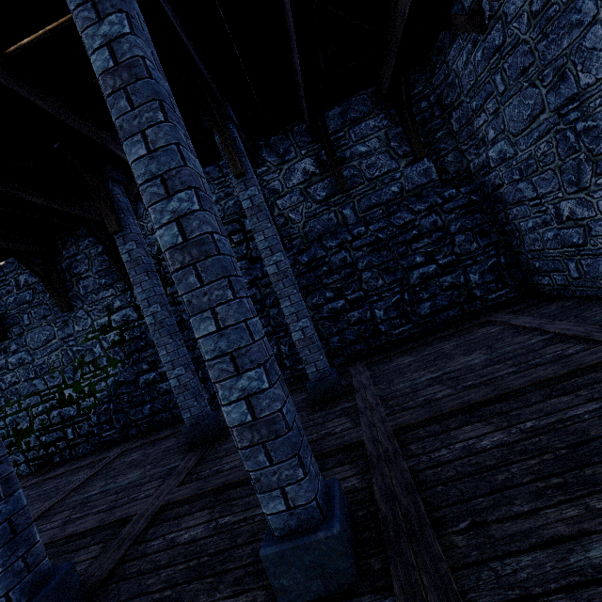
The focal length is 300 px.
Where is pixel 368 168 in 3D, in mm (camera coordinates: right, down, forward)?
(1644, -3231, 7359)

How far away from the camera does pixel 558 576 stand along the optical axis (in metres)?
1.50

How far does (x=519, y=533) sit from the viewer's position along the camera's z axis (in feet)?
5.83

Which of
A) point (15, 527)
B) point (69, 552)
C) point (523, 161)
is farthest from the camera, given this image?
point (523, 161)

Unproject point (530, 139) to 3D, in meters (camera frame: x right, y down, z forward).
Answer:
(3.95, -2.78, 5.19)

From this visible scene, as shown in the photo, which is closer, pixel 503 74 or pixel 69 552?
pixel 69 552

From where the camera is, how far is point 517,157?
5613 mm

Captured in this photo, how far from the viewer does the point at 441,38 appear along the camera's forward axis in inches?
252

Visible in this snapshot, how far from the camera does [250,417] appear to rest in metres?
1.92

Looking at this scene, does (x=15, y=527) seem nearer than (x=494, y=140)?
Yes

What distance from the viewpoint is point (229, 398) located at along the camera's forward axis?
1931 millimetres

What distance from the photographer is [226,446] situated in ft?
16.2

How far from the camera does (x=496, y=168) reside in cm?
631

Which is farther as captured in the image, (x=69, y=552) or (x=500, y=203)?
(x=500, y=203)

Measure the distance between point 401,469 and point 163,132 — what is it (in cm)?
322

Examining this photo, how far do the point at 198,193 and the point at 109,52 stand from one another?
42.0 inches

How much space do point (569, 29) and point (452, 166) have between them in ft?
10.7

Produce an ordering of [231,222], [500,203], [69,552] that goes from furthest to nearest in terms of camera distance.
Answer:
1. [231,222]
2. [500,203]
3. [69,552]

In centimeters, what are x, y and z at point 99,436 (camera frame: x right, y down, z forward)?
(-571, 385, 852)

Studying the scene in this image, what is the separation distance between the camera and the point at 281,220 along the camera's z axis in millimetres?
7637

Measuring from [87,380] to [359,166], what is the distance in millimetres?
9365

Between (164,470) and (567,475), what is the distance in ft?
17.2

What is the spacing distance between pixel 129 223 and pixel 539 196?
7.50m
